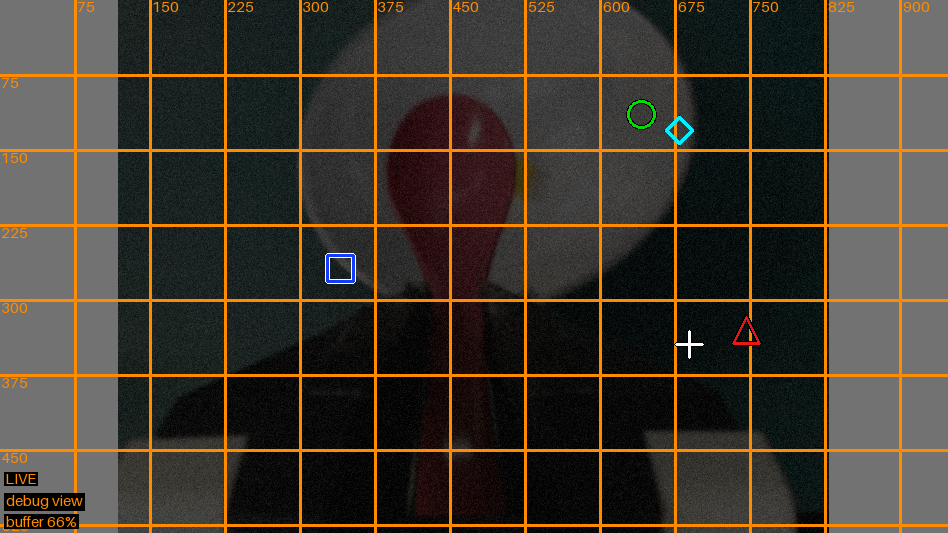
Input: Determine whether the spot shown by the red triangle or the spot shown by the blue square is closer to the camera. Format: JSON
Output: {"answer": "spot shown by the red triangle"}
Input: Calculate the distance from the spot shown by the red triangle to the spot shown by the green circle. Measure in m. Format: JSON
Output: {"answer_m": 0.098}
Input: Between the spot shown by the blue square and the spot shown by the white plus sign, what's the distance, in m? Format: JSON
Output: {"answer_m": 0.163}
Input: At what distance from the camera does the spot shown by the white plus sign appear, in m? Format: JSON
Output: {"answer_m": 0.300}
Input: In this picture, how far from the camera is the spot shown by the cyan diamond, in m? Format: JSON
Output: {"answer_m": 0.264}
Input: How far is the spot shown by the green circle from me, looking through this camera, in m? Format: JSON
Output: {"answer_m": 0.292}
